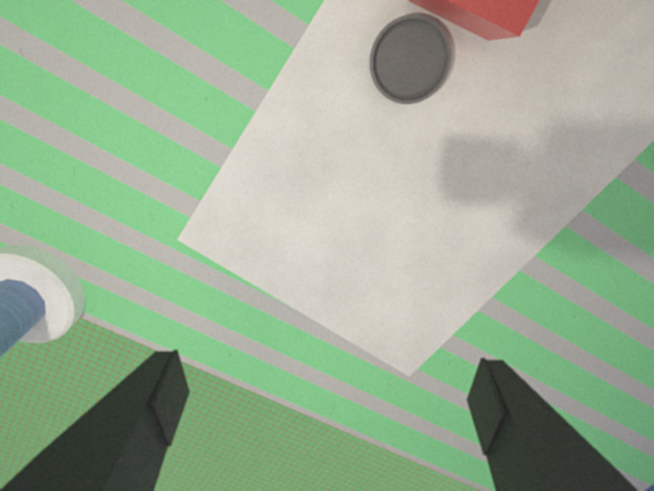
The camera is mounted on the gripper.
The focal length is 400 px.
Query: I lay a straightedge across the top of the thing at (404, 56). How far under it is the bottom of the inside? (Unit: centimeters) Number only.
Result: 0.7
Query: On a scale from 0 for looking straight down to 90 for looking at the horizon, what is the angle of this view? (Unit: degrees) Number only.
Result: 25
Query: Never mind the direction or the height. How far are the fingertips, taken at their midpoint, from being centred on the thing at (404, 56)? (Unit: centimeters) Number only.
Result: 9.0
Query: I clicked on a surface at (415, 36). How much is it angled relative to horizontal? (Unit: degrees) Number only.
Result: 0
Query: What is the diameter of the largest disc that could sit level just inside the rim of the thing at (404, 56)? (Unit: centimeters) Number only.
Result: 5.1
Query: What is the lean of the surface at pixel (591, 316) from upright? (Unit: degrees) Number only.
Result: 90
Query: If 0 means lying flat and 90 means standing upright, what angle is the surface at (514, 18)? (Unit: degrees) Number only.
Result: 0
